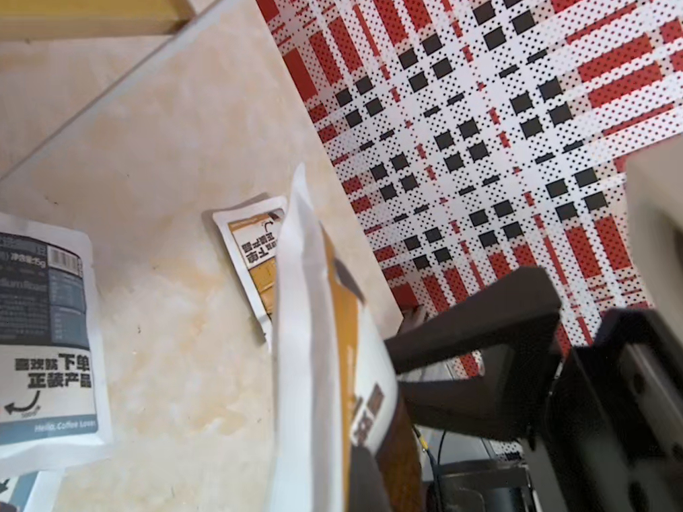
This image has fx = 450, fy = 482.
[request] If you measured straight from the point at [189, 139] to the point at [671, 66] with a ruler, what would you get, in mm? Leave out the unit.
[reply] 498
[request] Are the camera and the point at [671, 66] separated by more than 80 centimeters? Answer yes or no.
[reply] No.
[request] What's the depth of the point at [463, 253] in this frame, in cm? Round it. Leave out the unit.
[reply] 64
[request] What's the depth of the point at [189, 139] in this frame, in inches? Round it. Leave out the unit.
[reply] 15
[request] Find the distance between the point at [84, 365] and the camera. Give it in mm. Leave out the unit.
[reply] 241
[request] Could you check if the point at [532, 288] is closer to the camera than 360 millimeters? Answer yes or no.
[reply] Yes.
